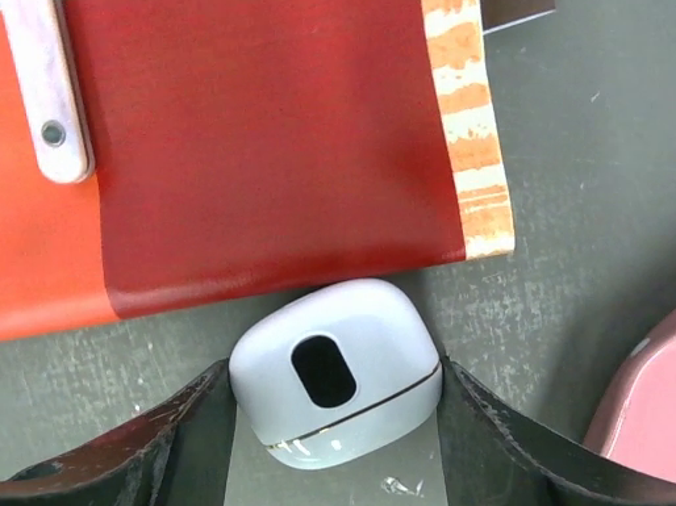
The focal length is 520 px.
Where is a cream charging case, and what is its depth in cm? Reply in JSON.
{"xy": [336, 376], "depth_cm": 13.1}
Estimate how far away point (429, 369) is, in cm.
13.2
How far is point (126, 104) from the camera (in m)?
0.129
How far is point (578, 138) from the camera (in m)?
0.137
